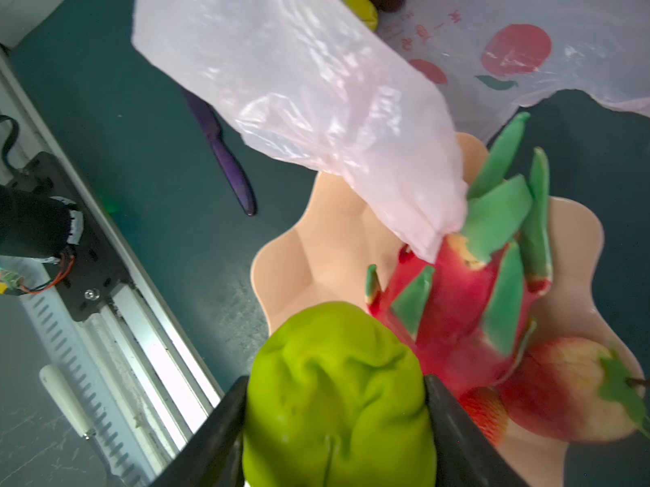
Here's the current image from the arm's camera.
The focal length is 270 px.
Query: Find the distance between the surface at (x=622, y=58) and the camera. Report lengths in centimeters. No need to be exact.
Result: Its depth is about 25 centimeters.
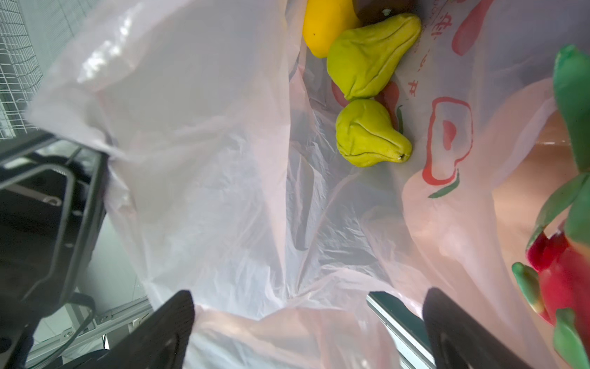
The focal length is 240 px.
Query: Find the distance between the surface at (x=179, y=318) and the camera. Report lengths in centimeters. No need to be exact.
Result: Its depth is about 9 centimeters.
